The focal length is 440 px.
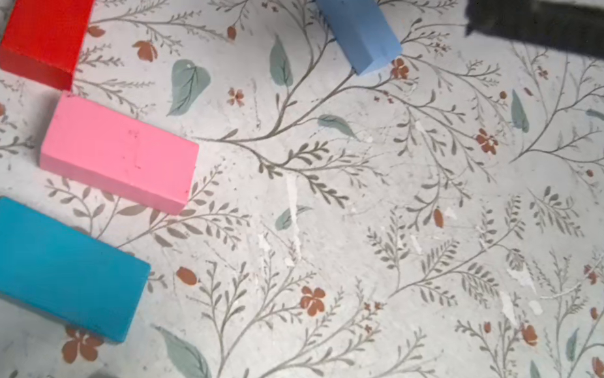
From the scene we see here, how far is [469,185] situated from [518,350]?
3.64 inches

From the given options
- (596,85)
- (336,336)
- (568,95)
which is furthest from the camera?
(596,85)

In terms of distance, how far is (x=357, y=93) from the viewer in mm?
277

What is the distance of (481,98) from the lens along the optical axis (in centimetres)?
34.3

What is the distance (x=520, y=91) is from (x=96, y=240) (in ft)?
1.09

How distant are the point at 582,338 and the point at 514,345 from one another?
6.3 cm

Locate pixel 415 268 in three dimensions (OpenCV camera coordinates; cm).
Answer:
(5.7, 4.1, 25.2)

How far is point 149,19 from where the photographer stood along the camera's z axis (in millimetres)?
214

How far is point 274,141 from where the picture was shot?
23.0cm

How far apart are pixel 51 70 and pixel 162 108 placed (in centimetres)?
5.1

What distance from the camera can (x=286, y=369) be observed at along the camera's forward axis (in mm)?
189

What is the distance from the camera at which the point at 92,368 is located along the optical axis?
14.5cm

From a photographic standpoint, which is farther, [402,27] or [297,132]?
[402,27]

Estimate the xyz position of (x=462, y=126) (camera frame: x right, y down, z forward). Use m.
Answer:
(0.098, -0.037, 0.320)

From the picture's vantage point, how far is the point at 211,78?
0.22 meters

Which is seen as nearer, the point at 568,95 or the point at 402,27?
the point at 402,27

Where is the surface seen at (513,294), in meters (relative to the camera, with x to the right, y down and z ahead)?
(0.117, 0.059, 0.287)

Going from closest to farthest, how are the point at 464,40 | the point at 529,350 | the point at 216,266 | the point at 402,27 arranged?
the point at 216,266, the point at 529,350, the point at 402,27, the point at 464,40

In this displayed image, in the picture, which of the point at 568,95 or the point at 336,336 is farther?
the point at 568,95

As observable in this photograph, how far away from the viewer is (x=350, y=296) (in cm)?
22.2

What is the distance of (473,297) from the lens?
0.27 m

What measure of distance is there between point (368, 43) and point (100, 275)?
199 mm

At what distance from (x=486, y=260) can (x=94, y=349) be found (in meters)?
0.23
